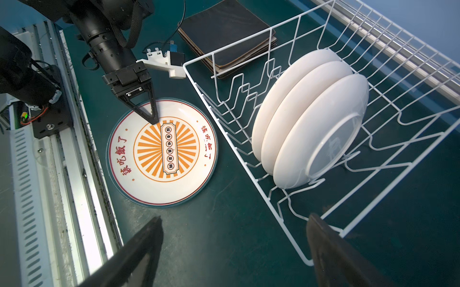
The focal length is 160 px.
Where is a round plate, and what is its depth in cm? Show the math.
Position in the image: (162, 157)
Edge pixels: (113, 176), (214, 131)
Apparent span = sqrt((214 - 113)^2 + (176 - 131)^2) = 111 px
Physical span ≈ 21.7 cm
Depth = focal length * physical span / apparent span = 160 * 21.7 / 111 = 31.3 cm
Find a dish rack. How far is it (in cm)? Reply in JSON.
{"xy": [420, 79], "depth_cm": 35.8}
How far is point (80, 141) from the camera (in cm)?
35.5
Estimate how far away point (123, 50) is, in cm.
27.9
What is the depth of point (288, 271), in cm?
27.0
